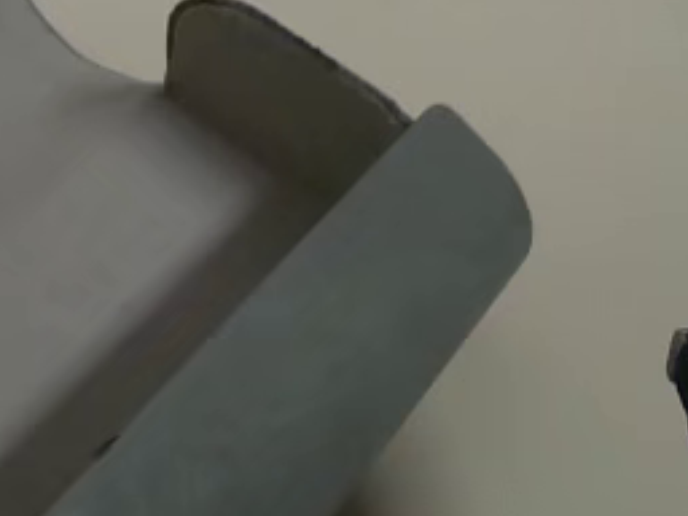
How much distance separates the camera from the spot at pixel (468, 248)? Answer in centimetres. Approximately 12.0cm
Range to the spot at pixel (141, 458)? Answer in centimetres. Approximately 9.8cm
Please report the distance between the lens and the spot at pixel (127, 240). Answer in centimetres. Approximately 14.1cm
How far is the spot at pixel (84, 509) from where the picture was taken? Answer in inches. Approximately 3.7in
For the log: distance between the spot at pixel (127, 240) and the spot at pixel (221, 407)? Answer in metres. Approximately 0.044m
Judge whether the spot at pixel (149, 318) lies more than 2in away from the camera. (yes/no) Yes
